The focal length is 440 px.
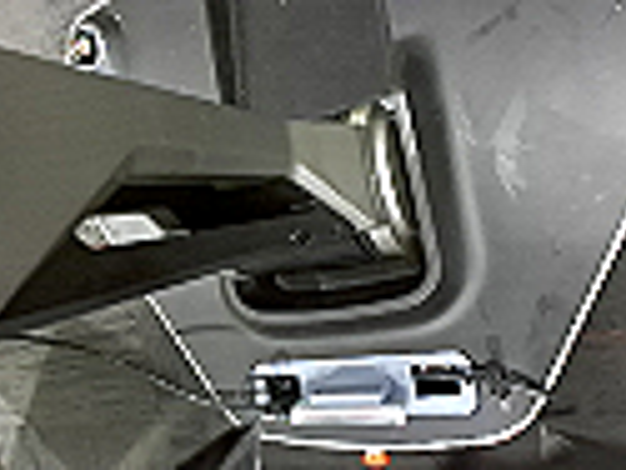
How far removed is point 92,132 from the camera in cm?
13.6

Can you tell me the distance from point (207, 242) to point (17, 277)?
80mm

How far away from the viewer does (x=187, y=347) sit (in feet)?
1.68

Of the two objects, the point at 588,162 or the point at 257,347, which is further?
the point at 257,347

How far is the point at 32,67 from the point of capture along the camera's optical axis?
0.12 meters

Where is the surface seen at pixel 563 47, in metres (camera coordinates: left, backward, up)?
(-0.198, -0.340, 0.148)

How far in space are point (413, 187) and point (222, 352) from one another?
28.4cm

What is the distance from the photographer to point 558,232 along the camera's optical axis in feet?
1.13

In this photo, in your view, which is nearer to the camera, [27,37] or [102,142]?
[102,142]

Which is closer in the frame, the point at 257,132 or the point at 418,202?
the point at 257,132

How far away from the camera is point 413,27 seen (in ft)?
1.27

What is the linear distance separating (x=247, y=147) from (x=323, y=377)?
29.6 centimetres

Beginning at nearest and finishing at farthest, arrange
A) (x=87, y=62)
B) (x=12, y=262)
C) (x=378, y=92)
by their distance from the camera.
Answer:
(x=12, y=262) < (x=378, y=92) < (x=87, y=62)

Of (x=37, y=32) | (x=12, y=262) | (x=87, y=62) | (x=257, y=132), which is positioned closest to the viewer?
(x=12, y=262)

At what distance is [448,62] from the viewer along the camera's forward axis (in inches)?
14.83

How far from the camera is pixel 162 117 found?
162 millimetres

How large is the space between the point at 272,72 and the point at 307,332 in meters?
0.28

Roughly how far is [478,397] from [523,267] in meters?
0.12

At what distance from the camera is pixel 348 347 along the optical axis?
1.397 ft

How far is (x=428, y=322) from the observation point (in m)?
0.39

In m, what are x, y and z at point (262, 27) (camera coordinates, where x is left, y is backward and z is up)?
(0.056, -0.494, 0.234)

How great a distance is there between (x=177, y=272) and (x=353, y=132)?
0.18 meters

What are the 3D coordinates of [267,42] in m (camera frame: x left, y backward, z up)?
(0.050, -0.489, 0.215)
